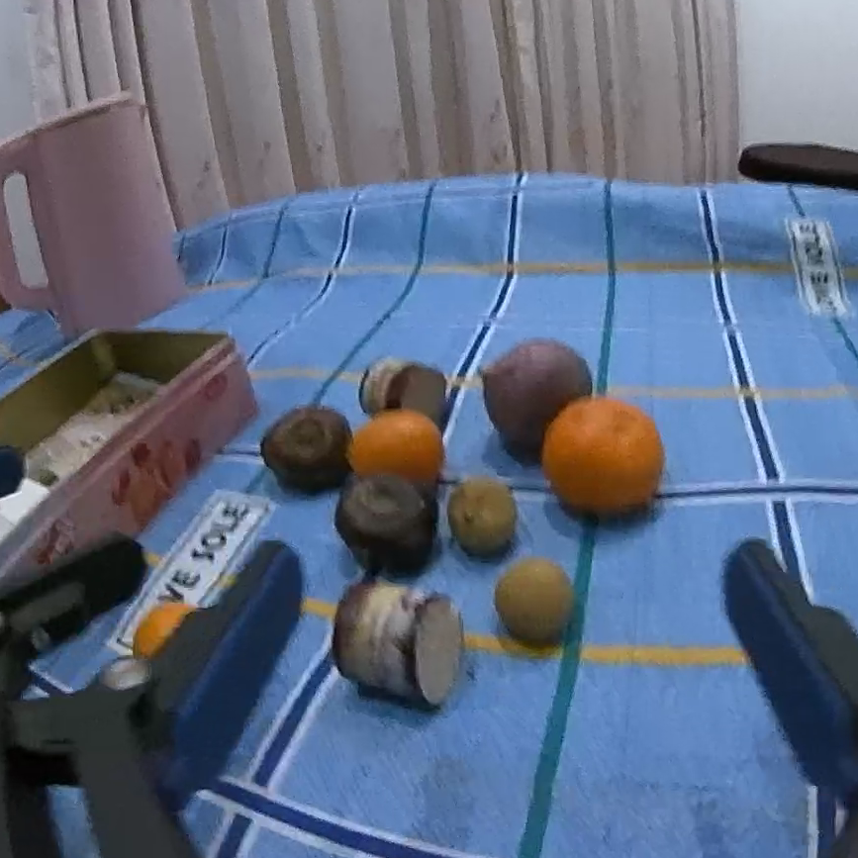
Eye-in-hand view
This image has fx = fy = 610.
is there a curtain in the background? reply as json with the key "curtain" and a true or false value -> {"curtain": true}
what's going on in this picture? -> a gripper is reaching over a blue checked cloth with assorted fruits and root-like pieces on it, with a pink jug and an open box off to the left.
How far is the blue checked cloth @ (x=726, y=699) located from the pink jug @ (x=78, y=214)? In cm, please. No need to be exact. Return JSON. -> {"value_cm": 58}
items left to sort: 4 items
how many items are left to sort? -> 4 items
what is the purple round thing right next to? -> it's next to the biggest orange fruit.
Is the small brown round fruit @ (x=533, y=600)'s width under 6cm? Return JSON. -> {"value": true}
